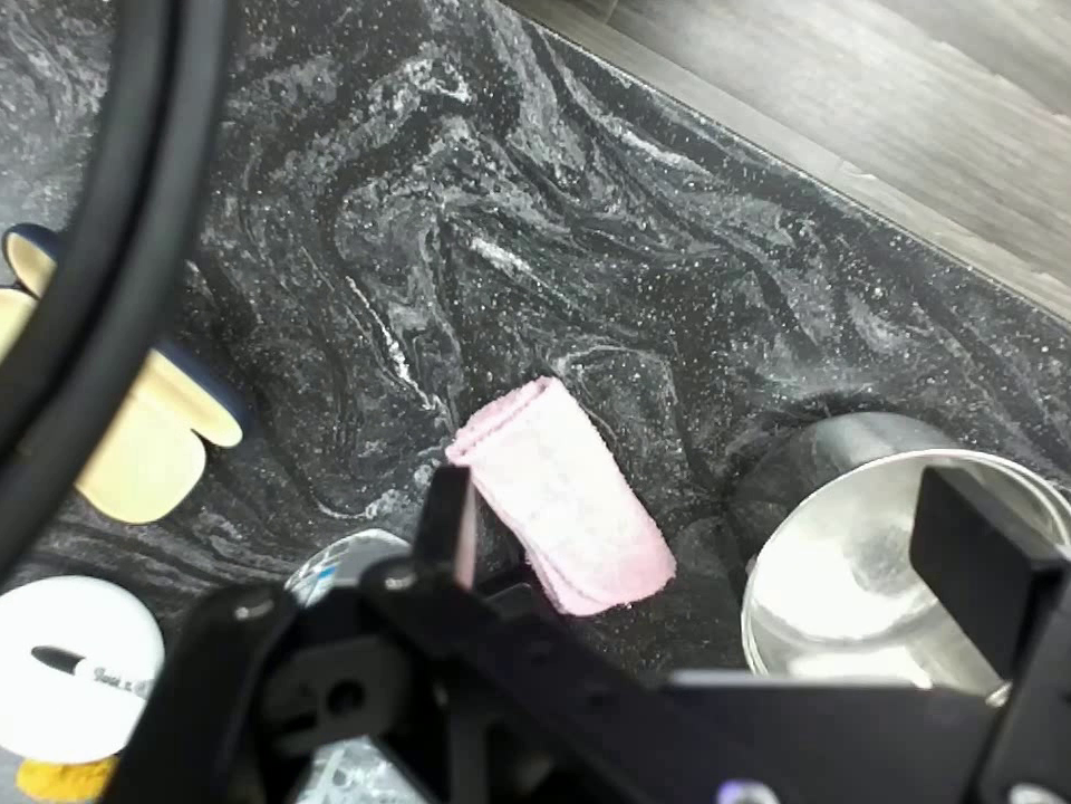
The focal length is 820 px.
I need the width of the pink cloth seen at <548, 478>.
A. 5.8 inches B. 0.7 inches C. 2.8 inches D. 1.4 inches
C
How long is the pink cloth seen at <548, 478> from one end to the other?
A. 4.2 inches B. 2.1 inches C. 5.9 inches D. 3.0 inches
C
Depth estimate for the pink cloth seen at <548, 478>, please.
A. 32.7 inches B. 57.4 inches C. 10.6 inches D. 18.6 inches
D
